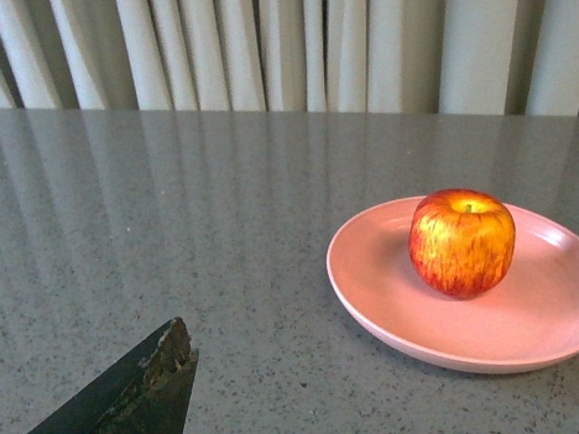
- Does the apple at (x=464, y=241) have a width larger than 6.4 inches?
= No
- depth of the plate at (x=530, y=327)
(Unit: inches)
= 12.5
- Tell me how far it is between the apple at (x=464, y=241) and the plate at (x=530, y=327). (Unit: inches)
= 2.8
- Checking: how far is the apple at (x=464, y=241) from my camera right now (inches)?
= 12.2
